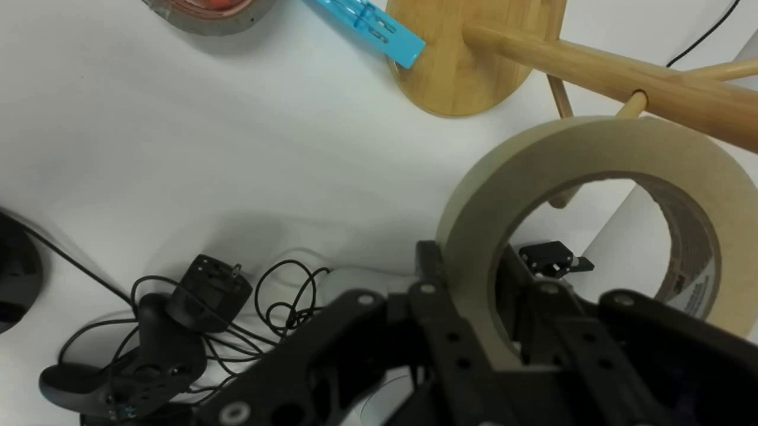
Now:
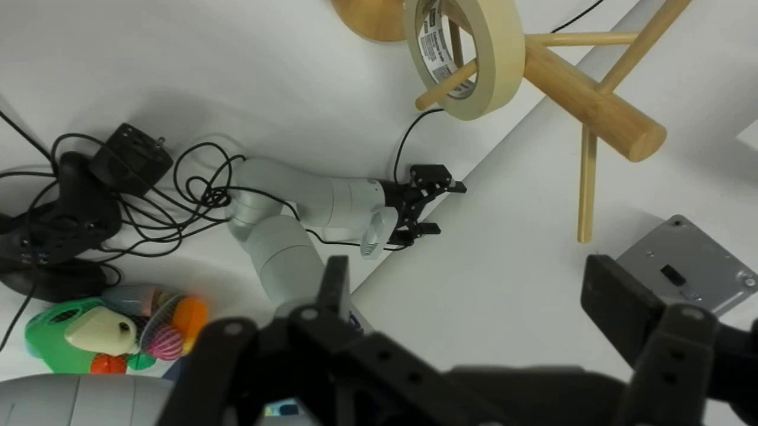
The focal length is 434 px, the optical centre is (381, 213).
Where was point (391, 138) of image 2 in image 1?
hidden
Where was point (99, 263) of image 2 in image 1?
[193, 405]
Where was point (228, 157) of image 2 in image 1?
[311, 273]
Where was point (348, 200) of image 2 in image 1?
hidden
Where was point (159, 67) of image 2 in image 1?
[229, 191]
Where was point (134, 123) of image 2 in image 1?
[210, 253]
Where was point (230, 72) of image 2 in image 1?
[302, 182]
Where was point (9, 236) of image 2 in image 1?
[95, 393]
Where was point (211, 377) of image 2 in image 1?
on the gripper
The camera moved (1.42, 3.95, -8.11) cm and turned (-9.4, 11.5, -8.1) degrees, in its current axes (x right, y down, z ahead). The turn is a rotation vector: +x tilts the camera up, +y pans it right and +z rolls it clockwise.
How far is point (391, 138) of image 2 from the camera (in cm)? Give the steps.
Same point in image 1: hidden, so can't triangulate
Estimated depth ≈ 62.5 cm
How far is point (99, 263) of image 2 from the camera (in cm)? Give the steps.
Same point in image 1: (193, 405)
Lens distortion: small
With the camera's turn undone = (193, 405) rotated by (9.4, -11.5, 8.1) degrees = (70, 307)
Parallax in y = 307 - 263 = 44 px
Pixels from centre = 307 - 213 = 94 px
Depth = (focal length × move down - pixels from centre × move ahead) / parallax = (434 × 3.95 - 94 × (-8.11)) / 44 = (1714.3 - (-762.34)) / 44 = 2476.64 / 44 = 56.3 cm
